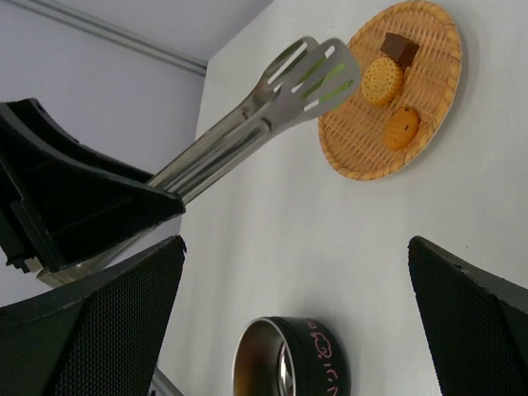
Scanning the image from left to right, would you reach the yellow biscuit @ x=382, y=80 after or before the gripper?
after
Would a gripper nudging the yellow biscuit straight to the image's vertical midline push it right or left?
left
